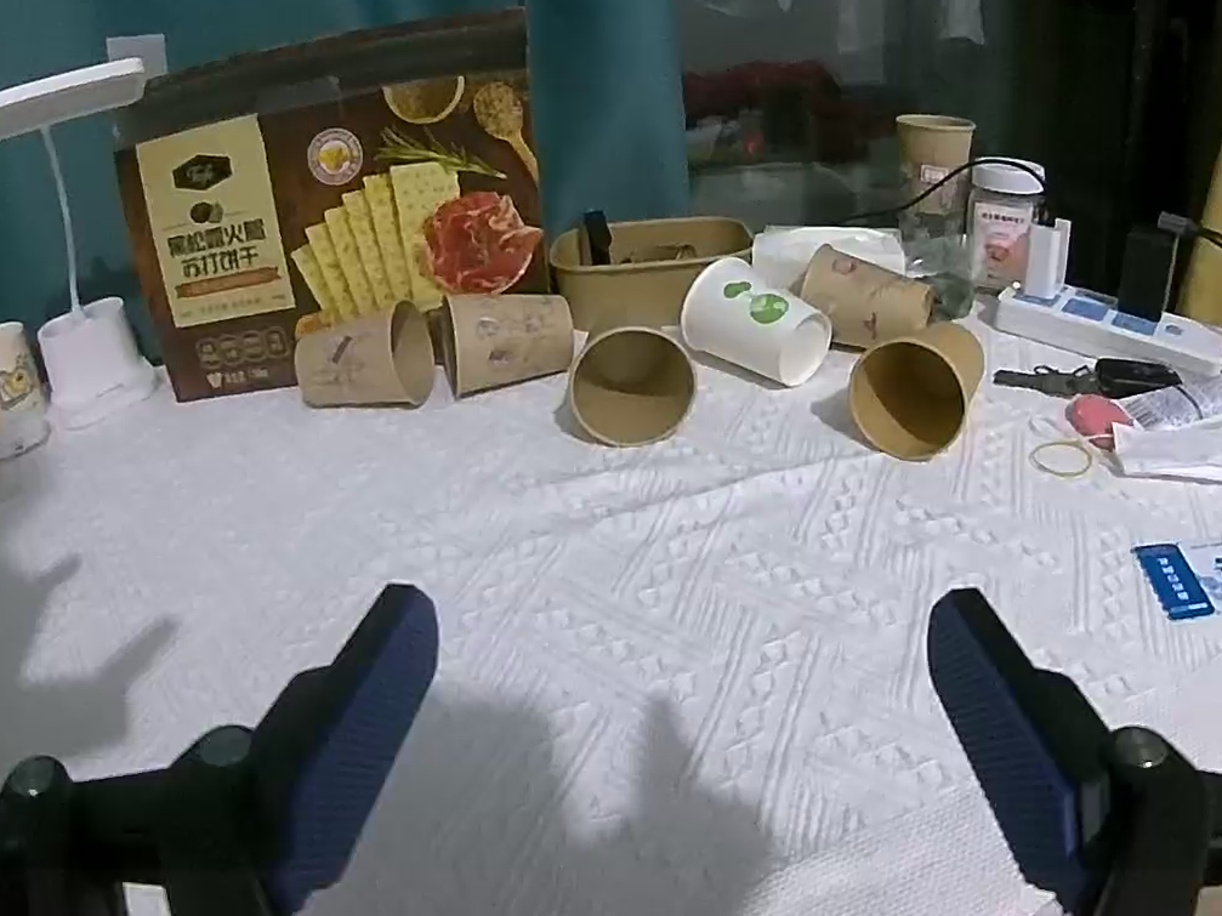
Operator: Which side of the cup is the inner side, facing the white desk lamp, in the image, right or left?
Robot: Left
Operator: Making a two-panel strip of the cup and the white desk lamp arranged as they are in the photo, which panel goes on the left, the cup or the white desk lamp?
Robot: The white desk lamp
